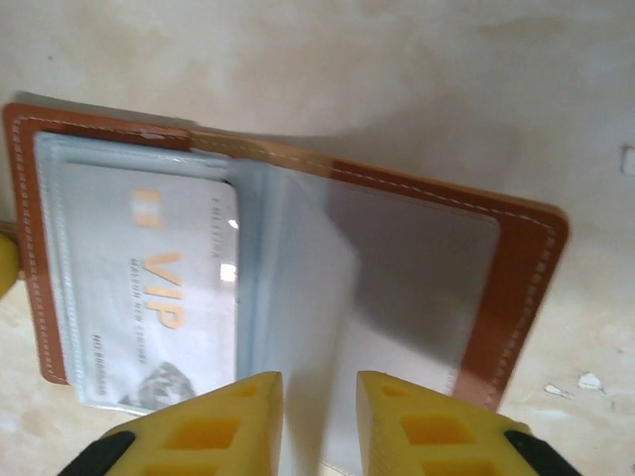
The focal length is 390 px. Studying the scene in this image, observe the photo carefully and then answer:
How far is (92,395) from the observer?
5.63 inches

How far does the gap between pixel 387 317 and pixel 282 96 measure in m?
0.072

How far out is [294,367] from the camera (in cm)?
11.8

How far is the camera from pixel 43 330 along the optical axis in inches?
5.61

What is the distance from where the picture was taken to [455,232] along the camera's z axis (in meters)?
0.112

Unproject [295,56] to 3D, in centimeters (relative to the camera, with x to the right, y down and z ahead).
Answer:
(-0.6, -5.0, 10.4)

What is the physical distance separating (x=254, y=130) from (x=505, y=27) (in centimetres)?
7.0

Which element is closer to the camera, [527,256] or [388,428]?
[388,428]

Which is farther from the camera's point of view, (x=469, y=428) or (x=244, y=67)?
(x=244, y=67)

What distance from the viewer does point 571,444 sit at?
0.457 ft

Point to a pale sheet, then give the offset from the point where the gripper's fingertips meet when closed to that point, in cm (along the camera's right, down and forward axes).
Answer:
[298,297], offset (-0.6, -1.9, 2.1)

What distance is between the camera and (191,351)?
0.127 metres

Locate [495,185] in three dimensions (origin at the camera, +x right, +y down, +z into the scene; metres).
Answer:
(0.050, -0.016, 0.110)

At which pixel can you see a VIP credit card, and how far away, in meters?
(148, 289), 0.122 meters

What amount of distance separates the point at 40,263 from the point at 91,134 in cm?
5.0

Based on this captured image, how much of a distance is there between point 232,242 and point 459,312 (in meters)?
0.073

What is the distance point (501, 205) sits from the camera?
0.110 meters

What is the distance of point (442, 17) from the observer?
9.7 centimetres
